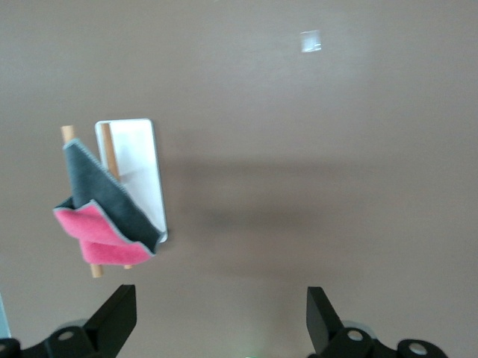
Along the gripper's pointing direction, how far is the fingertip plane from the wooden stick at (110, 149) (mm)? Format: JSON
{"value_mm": 273}
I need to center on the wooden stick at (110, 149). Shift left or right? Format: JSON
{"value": "left"}
